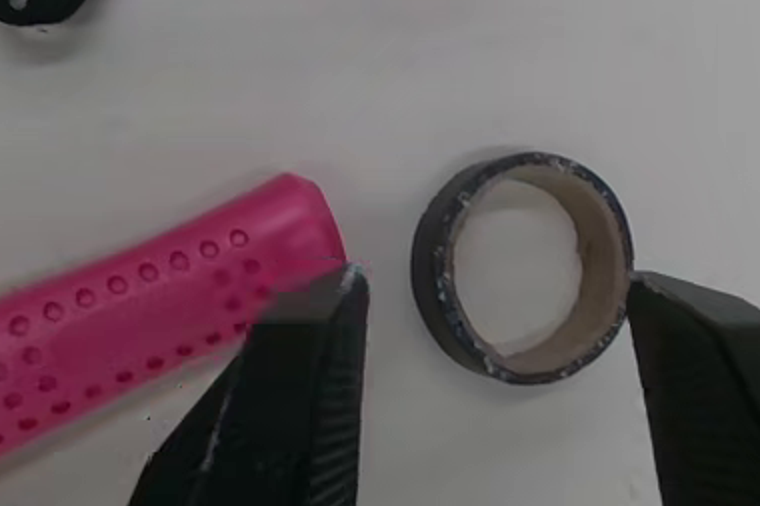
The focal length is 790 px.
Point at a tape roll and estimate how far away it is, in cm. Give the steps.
Location: (605, 247)
Edges: (522, 155), (522, 383)
Apparent size = 383 − 155 = 228 px
Actual size ≈ 4.0 cm
Distance = focal length × actual size / apparent size = 790 × 4.0 / 228 = 13.9 cm
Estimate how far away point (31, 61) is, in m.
0.119
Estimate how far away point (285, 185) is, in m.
0.125
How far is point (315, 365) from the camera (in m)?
0.078
